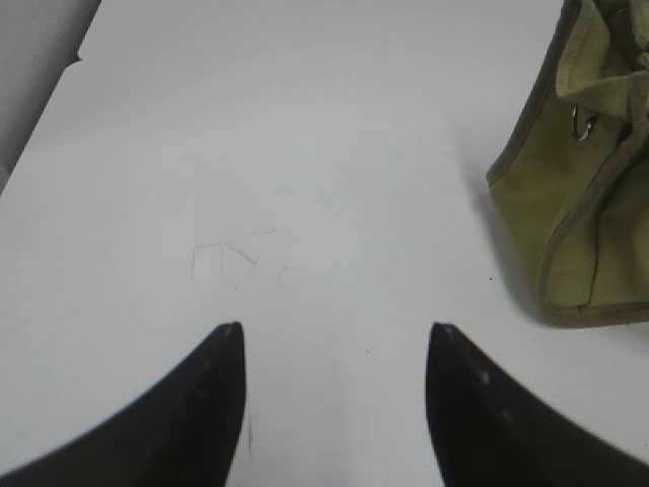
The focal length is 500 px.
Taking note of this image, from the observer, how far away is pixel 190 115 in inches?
22.49

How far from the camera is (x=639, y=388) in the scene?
1.144ft

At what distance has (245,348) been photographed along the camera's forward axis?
1.242 feet

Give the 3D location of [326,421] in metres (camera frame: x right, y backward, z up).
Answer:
(0.001, -0.341, -0.132)

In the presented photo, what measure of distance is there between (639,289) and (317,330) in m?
0.223

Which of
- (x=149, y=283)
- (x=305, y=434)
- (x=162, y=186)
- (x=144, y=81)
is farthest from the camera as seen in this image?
(x=144, y=81)

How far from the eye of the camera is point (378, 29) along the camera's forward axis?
26.73 inches

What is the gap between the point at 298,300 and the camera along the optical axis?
404mm

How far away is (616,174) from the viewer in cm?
28.5

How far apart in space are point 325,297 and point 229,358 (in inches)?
12.00

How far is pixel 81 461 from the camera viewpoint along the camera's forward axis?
2.58 inches

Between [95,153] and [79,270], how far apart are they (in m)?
0.155

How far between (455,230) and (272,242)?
164 millimetres

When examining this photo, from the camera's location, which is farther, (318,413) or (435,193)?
(435,193)

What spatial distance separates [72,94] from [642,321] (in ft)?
2.052

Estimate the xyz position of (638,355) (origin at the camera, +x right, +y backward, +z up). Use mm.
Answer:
(227, -364, -93)

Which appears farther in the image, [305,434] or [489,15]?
[489,15]

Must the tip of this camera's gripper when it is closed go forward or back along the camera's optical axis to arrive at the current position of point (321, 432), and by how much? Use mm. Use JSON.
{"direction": "forward", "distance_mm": 216}

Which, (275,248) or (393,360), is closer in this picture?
(393,360)

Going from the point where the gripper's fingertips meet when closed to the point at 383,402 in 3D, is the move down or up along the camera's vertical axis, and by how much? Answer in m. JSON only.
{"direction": "down", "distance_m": 0.086}

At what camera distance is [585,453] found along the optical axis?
6.9 cm

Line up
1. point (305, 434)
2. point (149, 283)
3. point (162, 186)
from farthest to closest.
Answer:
point (162, 186), point (149, 283), point (305, 434)

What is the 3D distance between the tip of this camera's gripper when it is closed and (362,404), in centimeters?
24.5

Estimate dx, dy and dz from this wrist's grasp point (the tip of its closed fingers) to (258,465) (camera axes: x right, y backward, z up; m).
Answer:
(-0.046, -0.205, -0.118)

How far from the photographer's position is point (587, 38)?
307mm

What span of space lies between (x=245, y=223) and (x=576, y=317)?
0.281m

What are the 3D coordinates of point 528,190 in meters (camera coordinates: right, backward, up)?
(0.161, -0.396, 0.029)
